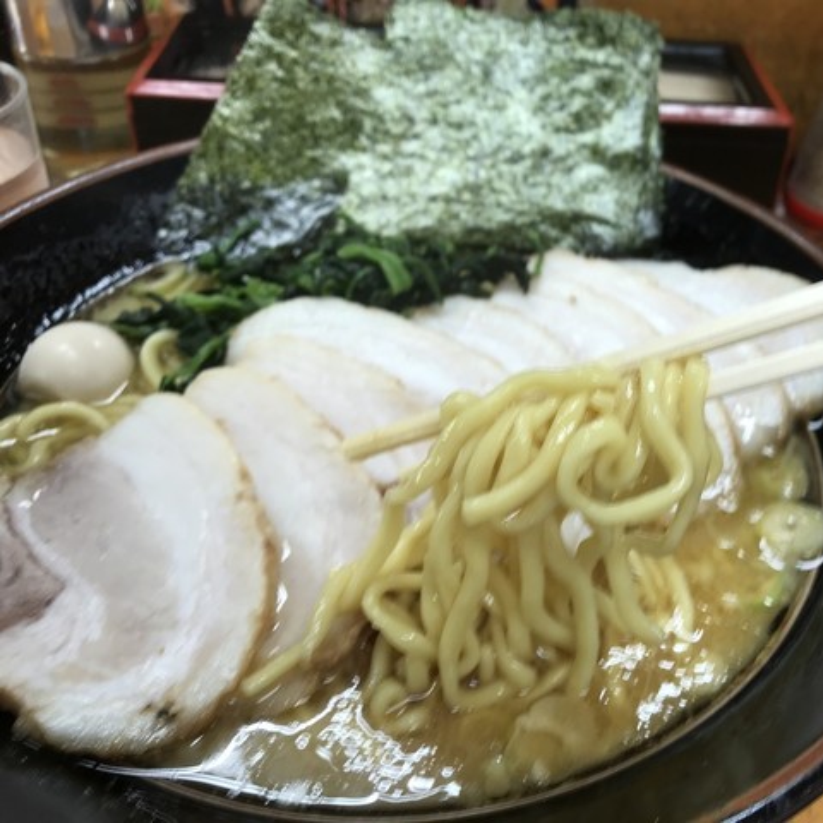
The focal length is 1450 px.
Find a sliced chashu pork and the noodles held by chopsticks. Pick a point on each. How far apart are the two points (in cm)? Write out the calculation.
Sliced chashu pork: pixel (294, 487), depth: about 30.4 cm
Noodles held by chopsticks: pixel (527, 540), depth: about 28.0 cm
Gap across the image: about 5.0 cm
Depth gap = 30.4 - 28.0 = 2.4 cm
Straight-line distance = sqrt(gap across the image^2 + depth gap^2) = sqrt(5.0^2 + 2.4^2) = 5.5 cm
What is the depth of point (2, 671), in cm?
27.2
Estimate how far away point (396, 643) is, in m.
0.289
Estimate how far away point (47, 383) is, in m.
0.350
